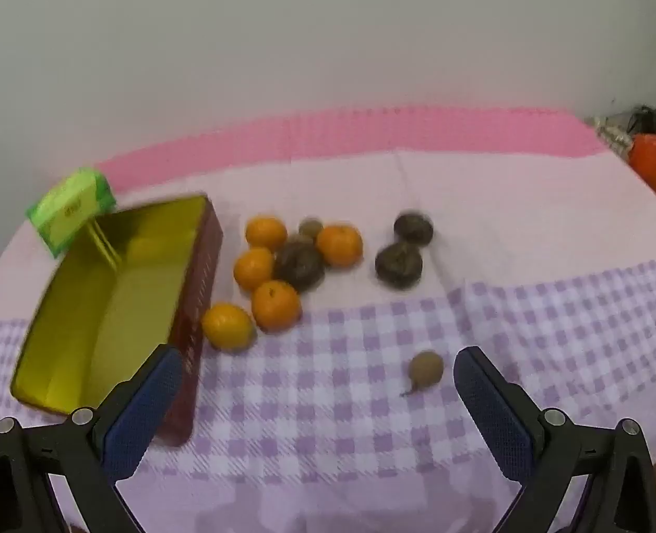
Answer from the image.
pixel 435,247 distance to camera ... 31.6 centimeters
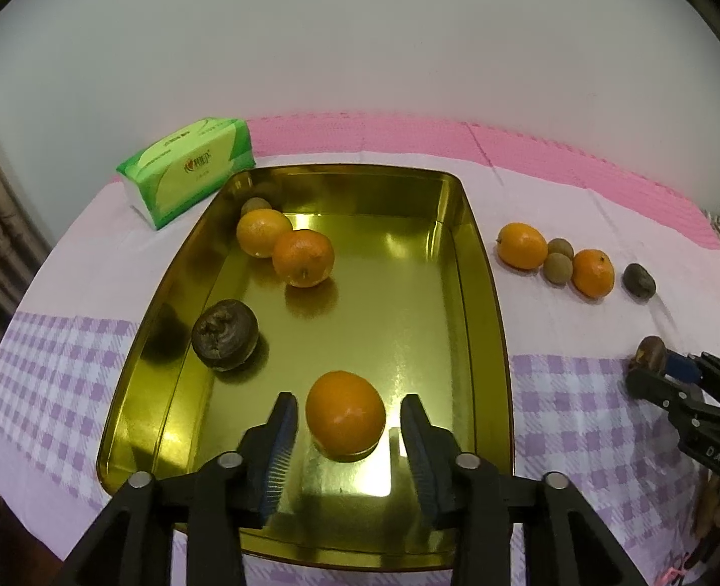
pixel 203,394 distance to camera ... 15.6 centimeters
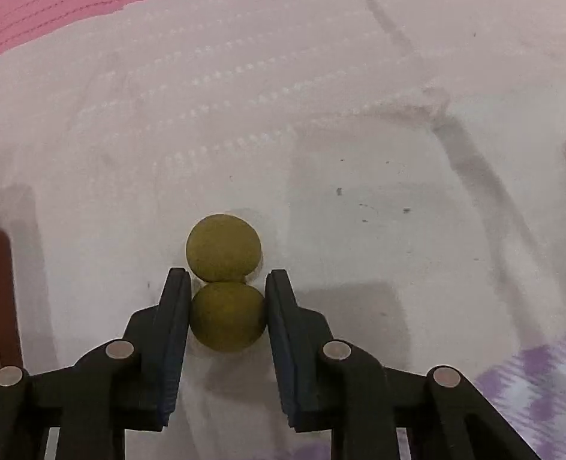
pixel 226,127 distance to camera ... 15.5 centimeters
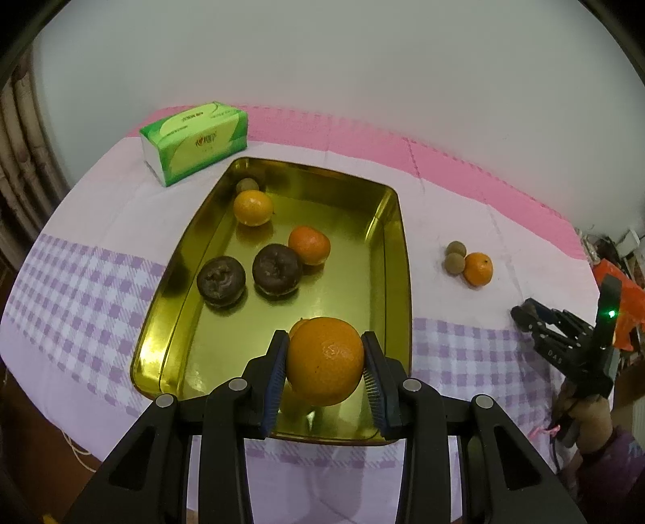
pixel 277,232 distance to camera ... 24.3 centimeters
